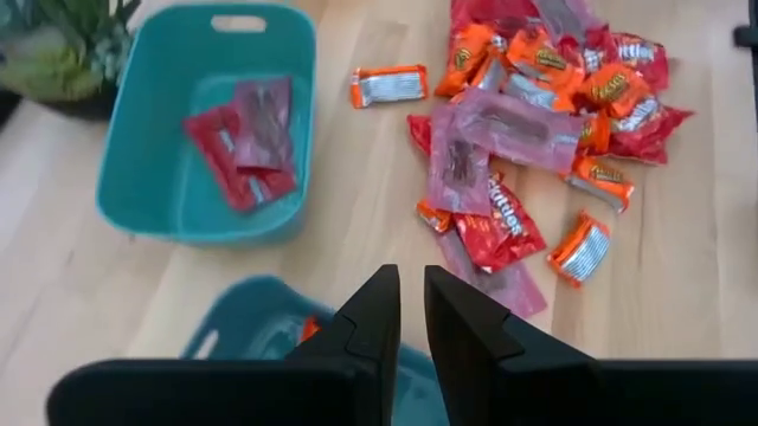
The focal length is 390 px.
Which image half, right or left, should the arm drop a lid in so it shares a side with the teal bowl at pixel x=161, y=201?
Left
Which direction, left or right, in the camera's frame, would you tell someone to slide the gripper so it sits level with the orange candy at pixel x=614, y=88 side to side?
Right
